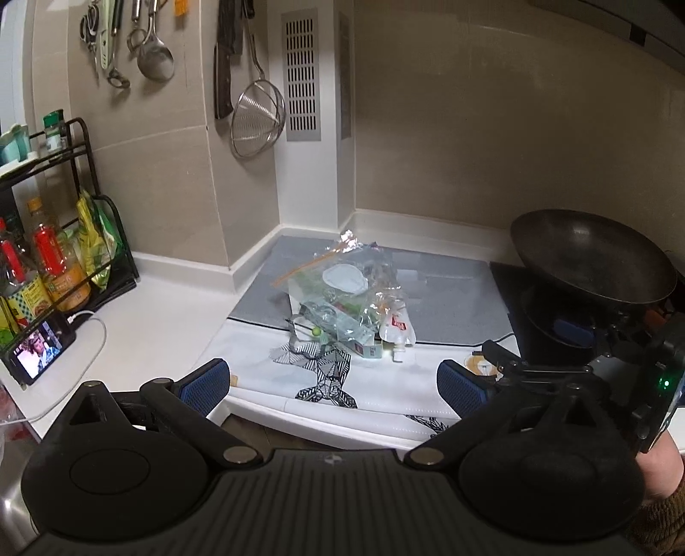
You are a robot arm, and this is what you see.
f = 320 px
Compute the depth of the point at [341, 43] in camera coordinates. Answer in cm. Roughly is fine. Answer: 54 centimeters
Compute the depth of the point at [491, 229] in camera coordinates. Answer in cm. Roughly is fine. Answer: 75 centimeters
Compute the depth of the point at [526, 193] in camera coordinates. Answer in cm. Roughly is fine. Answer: 68 centimeters
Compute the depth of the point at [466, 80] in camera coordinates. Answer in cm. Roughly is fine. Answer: 58 centimeters
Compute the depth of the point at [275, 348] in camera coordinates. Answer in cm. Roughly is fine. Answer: 49 centimeters
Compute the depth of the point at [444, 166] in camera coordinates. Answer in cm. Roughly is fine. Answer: 72 centimeters
